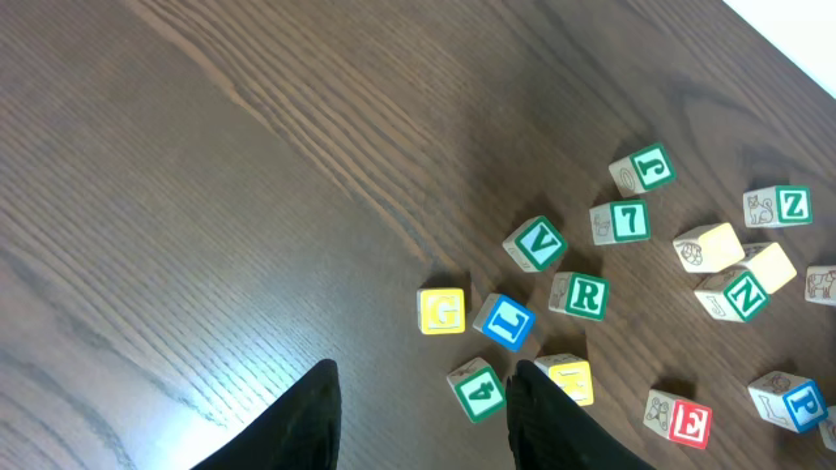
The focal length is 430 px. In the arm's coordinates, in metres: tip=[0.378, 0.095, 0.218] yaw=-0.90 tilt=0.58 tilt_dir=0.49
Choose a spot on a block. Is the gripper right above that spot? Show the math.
Block: pixel (785, 393)
Spot straight below the gripper: (382, 315)
Error right in the image ≈ 0.298 m
Error up in the image ≈ -0.054 m
Image right, in the arm's axes = (cos(yaw), sin(yaw)) = (cos(-0.90), sin(-0.90)) = (0.622, -0.783)
Image up, in the arm's axes = (-sin(yaw), cos(yaw)) = (0.783, 0.622)
Move = error right * image right + error up * image up = 0.298 * (0.622, -0.783) + (-0.054) * (0.783, 0.622) = (0.143, -0.267) m
Target = tip + move = (0.378, 0.095) + (0.143, -0.267) = (0.521, -0.172) m
Distance to move = sqrt(0.143^2 + (-0.267)^2) = 0.303 m
Lined up (within 0.02 m)? 0.303 >= 0.02, so no
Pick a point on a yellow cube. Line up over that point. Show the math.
Yellow cube: pixel (439, 300)
Spot straight below the gripper: (382, 315)
Error right in the image ≈ 0.038 m
Error up in the image ≈ 0.012 m
Image right, in the arm's axes = (cos(yaw), sin(yaw)) = (cos(-0.90), sin(-0.90)) = (0.622, -0.783)
Image up, in the arm's axes = (-sin(yaw), cos(yaw)) = (0.783, 0.622)
Move = error right * image right + error up * image up = 0.038 * (0.622, -0.783) + 0.012 * (0.783, 0.622) = (0.033, -0.022) m
Target = tip + move = (0.378, 0.095) + (0.033, -0.022) = (0.411, 0.073) m
Distance to move = sqrt(0.033^2 + (-0.022)^2) = 0.040 m
Already lined up (within 0.02 m)? 0.040 >= 0.02, so no
